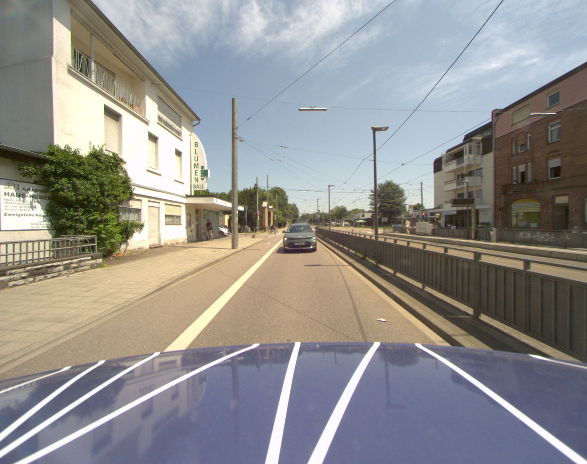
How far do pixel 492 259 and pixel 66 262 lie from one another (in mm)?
17568

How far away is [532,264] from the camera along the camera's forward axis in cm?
989

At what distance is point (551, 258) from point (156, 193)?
20.4 meters

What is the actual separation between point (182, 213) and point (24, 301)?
1265 centimetres

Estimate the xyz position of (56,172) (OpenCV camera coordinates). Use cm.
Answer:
(-774, -195, 777)

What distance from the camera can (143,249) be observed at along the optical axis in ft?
42.2

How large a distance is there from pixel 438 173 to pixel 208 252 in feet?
131

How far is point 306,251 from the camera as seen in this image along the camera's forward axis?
46.7ft

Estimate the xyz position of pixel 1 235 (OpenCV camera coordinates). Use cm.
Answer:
(-831, 8, 685)

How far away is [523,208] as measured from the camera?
76.3 ft

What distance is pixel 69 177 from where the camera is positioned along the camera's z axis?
8.09m

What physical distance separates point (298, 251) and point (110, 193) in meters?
8.61

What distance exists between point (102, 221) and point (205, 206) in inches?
442

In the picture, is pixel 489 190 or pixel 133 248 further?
pixel 489 190

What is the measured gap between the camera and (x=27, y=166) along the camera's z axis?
7.16 meters

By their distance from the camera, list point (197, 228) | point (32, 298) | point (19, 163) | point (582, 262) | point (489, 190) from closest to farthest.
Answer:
point (32, 298) < point (19, 163) < point (582, 262) < point (197, 228) < point (489, 190)

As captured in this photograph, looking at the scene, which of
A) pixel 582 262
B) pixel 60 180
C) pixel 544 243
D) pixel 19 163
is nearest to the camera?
pixel 19 163

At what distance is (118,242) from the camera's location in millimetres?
10019

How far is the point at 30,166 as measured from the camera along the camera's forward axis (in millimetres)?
7262

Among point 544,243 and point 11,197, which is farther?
point 544,243

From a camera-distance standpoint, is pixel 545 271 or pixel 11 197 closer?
pixel 11 197

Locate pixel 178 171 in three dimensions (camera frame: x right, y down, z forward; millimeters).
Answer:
(-8300, -4386, 16983)

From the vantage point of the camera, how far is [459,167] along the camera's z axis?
30.8 m
